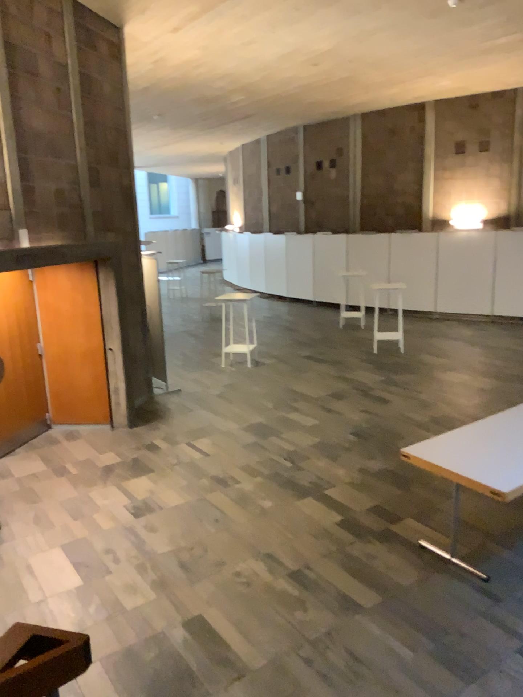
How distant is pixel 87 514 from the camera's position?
4.88 metres

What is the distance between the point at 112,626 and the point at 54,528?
1.38 metres

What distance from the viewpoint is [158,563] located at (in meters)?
4.18

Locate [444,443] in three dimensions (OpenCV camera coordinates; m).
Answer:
(1.38, 0.77, 4.32)

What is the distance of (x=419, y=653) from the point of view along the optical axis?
3250 millimetres

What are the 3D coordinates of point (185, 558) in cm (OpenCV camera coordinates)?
(-55, 160, 424)

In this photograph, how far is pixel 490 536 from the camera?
4.35 m

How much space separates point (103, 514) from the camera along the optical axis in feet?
16.0

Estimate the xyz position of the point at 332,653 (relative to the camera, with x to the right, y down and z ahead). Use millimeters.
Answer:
(409, 1777, 3273)

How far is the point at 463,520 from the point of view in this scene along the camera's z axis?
458 centimetres

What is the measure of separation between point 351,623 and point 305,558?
2.38 ft

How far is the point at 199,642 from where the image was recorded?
339cm

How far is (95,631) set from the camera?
3510 mm

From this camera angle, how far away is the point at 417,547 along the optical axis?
4.25 m
